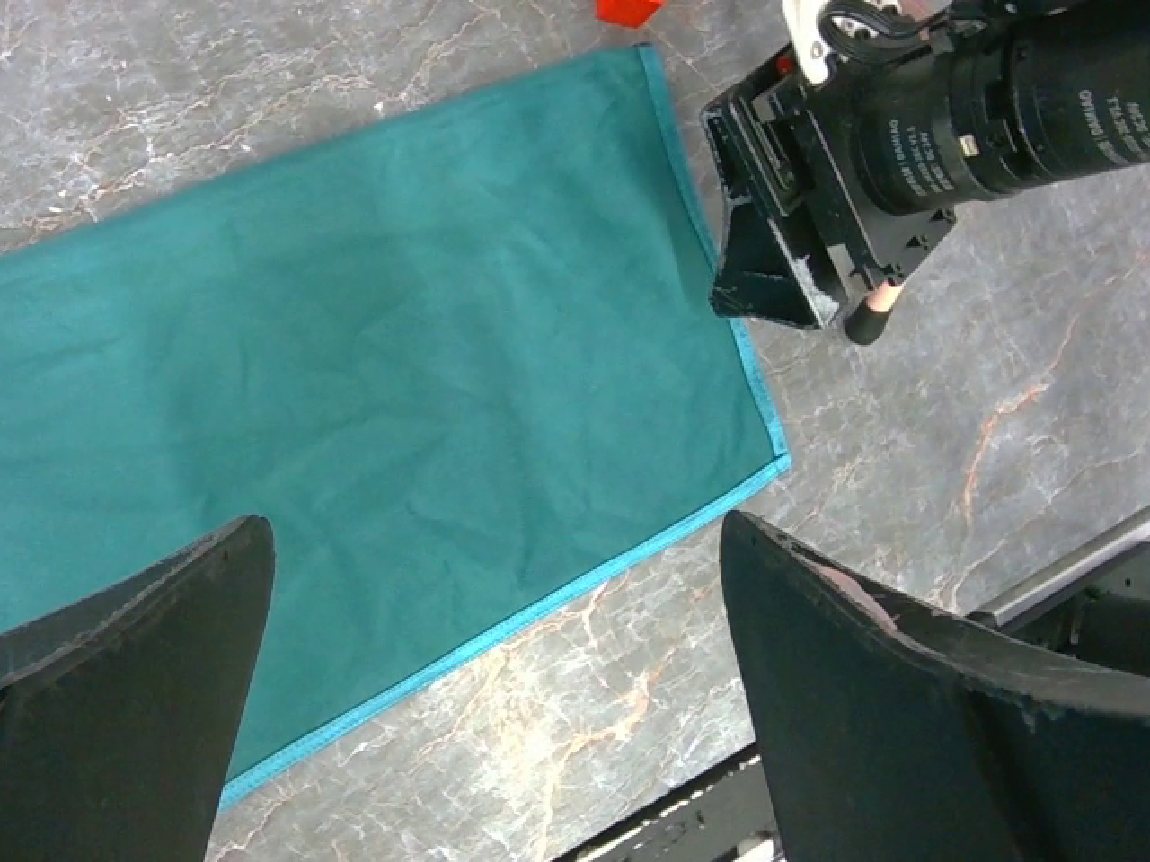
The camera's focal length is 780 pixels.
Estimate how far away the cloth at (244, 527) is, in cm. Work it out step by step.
Actual size ≈ 23.9 cm
Edges: (133, 210), (320, 743)
Size in pixels = √((320 − 133)² + (743 − 210)²) = 565 px
Depth = focal length × actual size / size in pixels = 780 × 23.9 / 565 = 33.0 cm
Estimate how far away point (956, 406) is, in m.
0.494
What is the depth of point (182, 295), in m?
0.321
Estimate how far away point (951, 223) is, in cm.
31.1
